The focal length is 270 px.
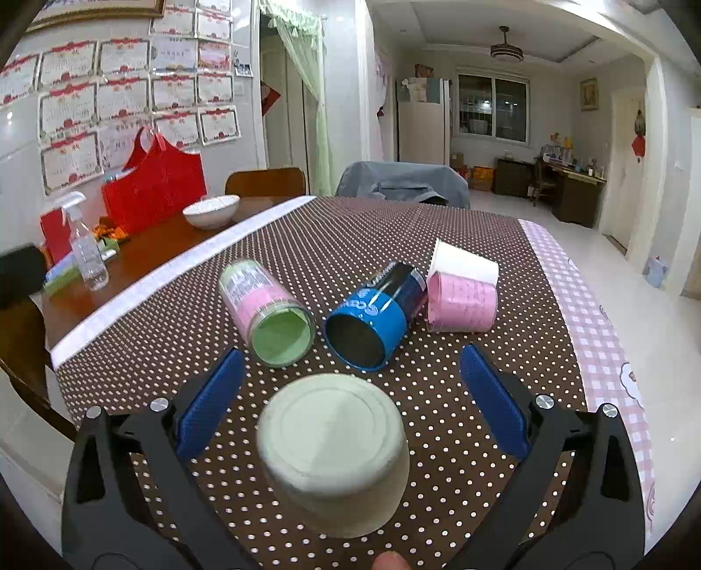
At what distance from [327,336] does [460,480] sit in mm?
172

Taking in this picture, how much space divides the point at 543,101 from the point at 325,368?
5.314 metres

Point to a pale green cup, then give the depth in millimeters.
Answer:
(333,456), 79 millimeters

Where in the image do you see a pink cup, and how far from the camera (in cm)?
[462, 303], 24.8 cm

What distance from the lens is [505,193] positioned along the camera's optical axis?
152.91 inches

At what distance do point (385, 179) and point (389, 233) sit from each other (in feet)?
1.700

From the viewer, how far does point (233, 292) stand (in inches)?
10.13

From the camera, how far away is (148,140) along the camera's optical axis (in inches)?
30.67

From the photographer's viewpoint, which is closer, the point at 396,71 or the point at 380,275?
the point at 380,275

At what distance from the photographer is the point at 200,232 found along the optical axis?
614 mm

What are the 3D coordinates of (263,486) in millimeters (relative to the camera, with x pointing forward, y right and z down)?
(138, -62, 152)

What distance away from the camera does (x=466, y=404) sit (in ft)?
0.639

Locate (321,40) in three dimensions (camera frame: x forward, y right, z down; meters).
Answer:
(1.744, -0.265, -2.050)

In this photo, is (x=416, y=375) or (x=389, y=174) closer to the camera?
(x=416, y=375)

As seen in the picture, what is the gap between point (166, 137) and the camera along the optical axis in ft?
2.864

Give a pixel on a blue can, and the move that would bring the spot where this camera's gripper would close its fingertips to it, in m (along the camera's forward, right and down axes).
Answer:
[373, 320], offset (0.084, 0.016, 0.003)

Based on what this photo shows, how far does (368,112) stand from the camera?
6.806 ft

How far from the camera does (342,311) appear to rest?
22.4 cm

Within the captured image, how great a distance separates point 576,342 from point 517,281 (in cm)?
14.3

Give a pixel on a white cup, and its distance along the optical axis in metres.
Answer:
(462,263), 0.296 metres

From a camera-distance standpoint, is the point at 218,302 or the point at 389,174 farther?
the point at 389,174
